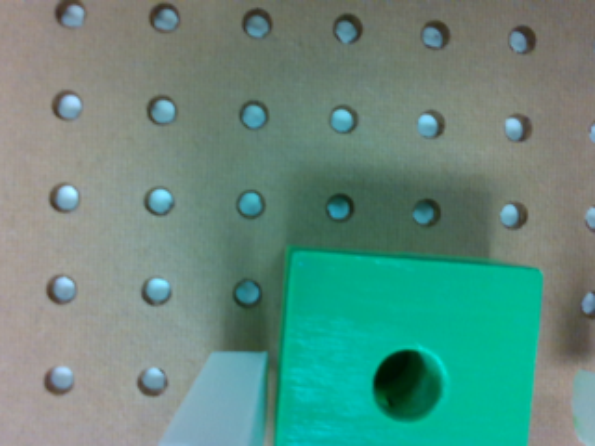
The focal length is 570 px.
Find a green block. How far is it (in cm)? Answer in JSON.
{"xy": [411, 374], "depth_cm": 14.5}
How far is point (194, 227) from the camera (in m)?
0.158
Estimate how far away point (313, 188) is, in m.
0.160
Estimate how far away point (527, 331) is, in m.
0.131
